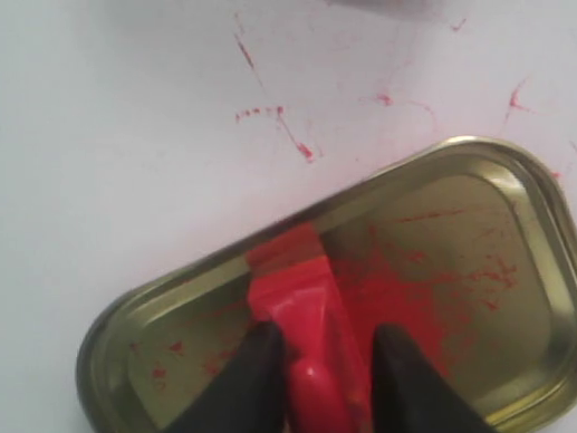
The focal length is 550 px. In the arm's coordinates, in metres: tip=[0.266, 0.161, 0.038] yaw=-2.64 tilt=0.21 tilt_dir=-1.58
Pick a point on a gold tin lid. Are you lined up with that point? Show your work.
Gold tin lid: at (507, 256)
Spot straight below the gripper: (324, 390)
Error right in the image ≈ 0.057 m
Error up in the image ≈ 0.022 m
Image right, in the arm's axes = (cos(yaw), sin(yaw)) = (cos(-2.64), sin(-2.64)) = (-0.877, -0.481)
Image up, in the arm's axes = (-sin(yaw), cos(yaw)) = (0.481, -0.877)
Move = error right × image right + error up × image up = 0.057 × (-0.877, -0.481) + 0.022 × (0.481, -0.877) = (-0.039, -0.047) m
Target = tip + move = (0.266, 0.161) + (-0.039, -0.047) = (0.227, 0.114) m
Distance to move = √((-0.039)² + (-0.047)²) = 0.061 m
Lined up (within 0.02 m)? 0.061 ≥ 0.02, so no
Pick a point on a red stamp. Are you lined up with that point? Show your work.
Red stamp: at (300, 301)
Spot straight below the gripper: (324, 390)
Error right in the image ≈ -0.005 m
Error up in the image ≈ 0.018 m
Image right, in the arm's axes = (cos(yaw), sin(yaw)) = (cos(-2.64), sin(-2.64)) = (-0.877, -0.481)
Image up, in the arm's axes = (-sin(yaw), cos(yaw)) = (0.481, -0.877)
Move = error right × image right + error up × image up = -0.005 × (-0.877, -0.481) + 0.018 × (0.481, -0.877) = (0.013, -0.013) m
Target = tip + move = (0.266, 0.161) + (0.013, -0.013) = (0.279, 0.148) m
Distance to move = √(0.013² + (-0.013)²) = 0.018 m
Lined up (within 0.02 m)? 0.018 < 0.02, so yes
